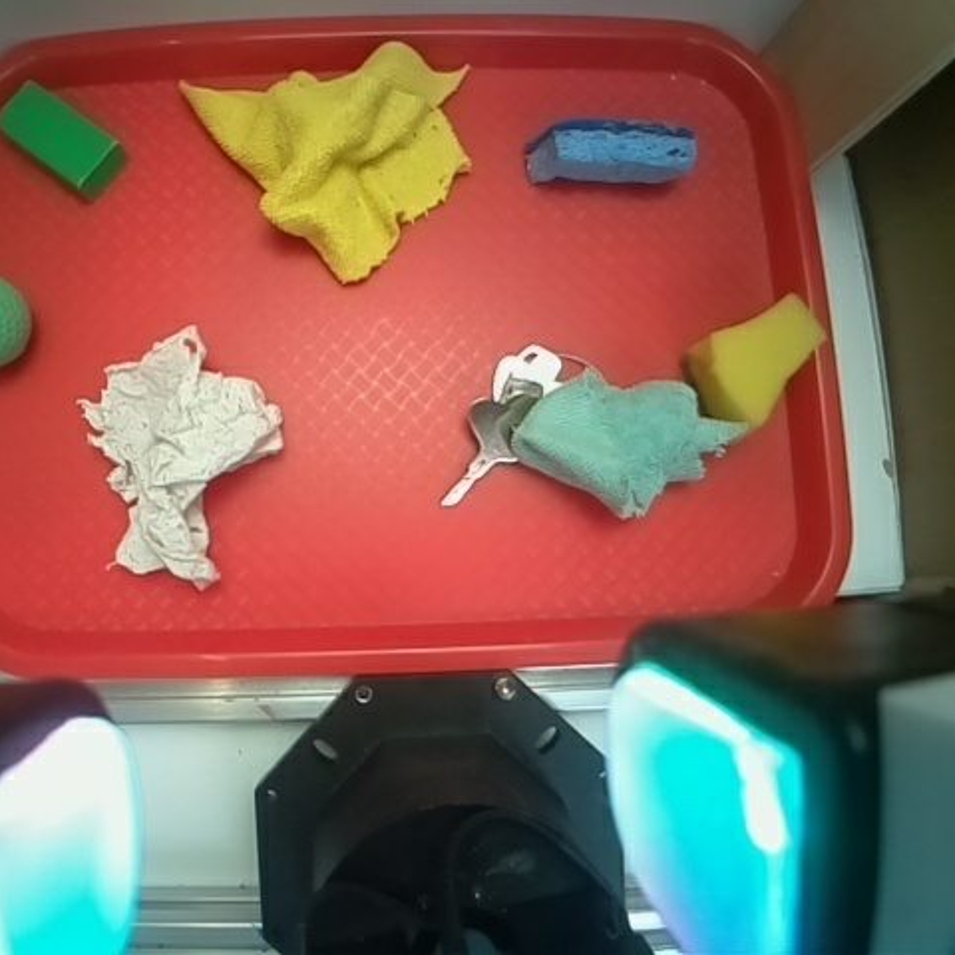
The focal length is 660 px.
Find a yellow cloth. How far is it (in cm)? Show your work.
Pixel: (343, 146)
Endpoints: (323, 81), (362, 278)
Span in the image = √((362 − 323)² + (278 − 81)²) = 201 px
Actual span ≈ 8.8 cm
Distance from the camera = focal length × actual span ÷ span in the image = 660 × 8.8 ÷ 201 = 28.9 cm
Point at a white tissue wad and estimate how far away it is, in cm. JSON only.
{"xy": [174, 448], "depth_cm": 26.9}
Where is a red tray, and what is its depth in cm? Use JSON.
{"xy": [375, 609], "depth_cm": 29.3}
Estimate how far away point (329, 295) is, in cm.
30.2
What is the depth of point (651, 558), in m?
0.296
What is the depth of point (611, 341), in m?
0.301
